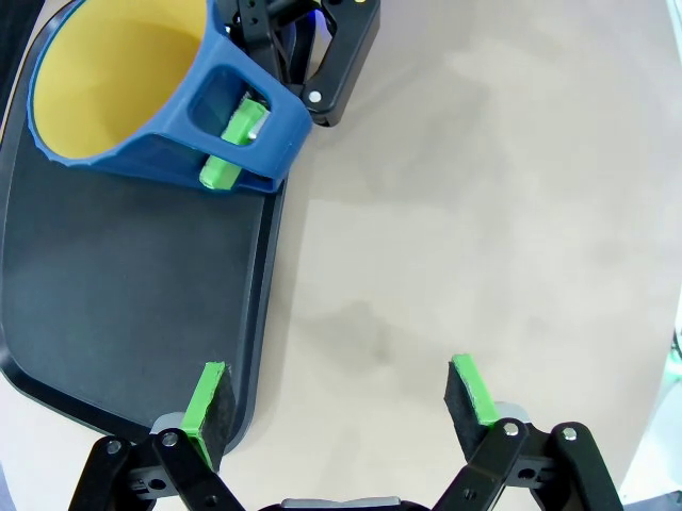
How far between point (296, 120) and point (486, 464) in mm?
112

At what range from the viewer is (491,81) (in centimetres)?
21.9

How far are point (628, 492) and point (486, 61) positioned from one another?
14.37 inches

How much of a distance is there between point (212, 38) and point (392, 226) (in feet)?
0.504

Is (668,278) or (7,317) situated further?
(7,317)

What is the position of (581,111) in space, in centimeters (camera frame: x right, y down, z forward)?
(16.5, -10.4, 21.5)

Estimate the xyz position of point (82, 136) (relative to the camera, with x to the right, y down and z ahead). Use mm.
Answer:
(-100, -49, 121)

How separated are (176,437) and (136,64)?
0.491 feet

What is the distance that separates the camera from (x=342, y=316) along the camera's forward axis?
9.02 inches

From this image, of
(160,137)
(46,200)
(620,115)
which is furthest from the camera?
(46,200)

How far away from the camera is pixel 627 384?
220 millimetres

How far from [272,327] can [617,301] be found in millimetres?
234

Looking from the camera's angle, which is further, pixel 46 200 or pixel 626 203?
pixel 46 200

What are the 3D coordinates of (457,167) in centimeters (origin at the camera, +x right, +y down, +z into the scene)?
(7.1, -5.7, 22.2)

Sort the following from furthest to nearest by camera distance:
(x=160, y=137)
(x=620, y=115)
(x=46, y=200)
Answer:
1. (x=46, y=200)
2. (x=620, y=115)
3. (x=160, y=137)

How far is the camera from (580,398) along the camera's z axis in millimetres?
222

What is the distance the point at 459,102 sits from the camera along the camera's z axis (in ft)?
0.723

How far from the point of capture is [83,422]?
0.227m

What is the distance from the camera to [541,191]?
0.219m

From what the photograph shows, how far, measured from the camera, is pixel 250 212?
22.7cm

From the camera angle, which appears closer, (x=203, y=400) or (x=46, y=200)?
(x=203, y=400)

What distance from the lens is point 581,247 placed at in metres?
0.219

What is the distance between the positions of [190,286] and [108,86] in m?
0.133
